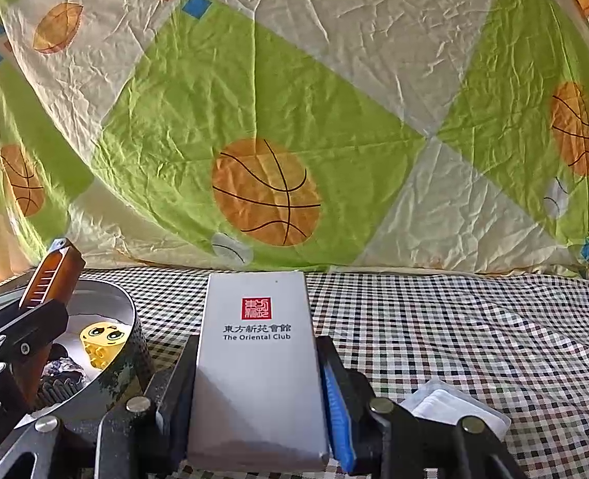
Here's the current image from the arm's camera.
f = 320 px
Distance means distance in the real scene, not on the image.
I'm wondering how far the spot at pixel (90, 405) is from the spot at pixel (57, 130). Approx. 55.3 centimeters
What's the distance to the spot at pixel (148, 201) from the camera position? Approx. 47.9 centimeters
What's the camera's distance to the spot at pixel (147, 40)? Approx. 39.2 centimeters
